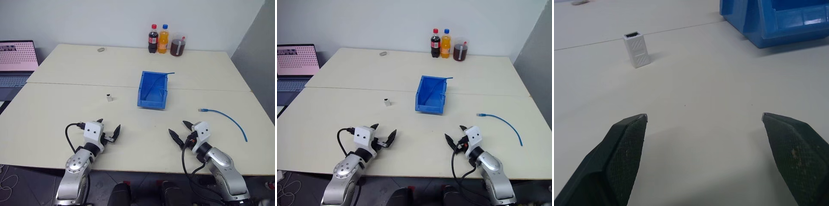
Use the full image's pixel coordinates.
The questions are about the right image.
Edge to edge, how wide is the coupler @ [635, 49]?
0.9 in
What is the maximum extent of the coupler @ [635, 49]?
1.5 in
